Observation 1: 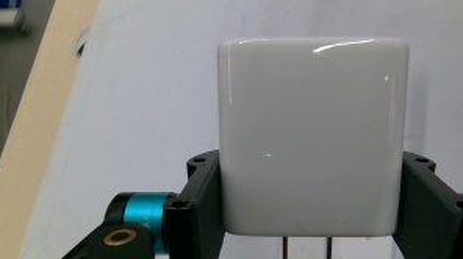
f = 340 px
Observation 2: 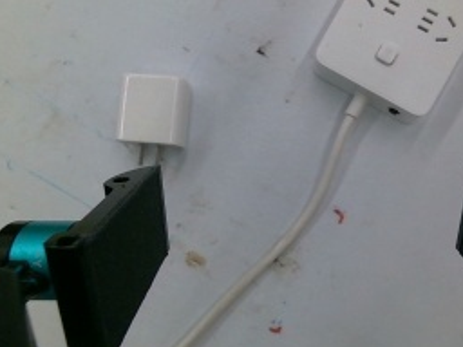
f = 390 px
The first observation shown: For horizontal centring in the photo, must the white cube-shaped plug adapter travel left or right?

left

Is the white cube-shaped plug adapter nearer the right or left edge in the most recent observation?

left

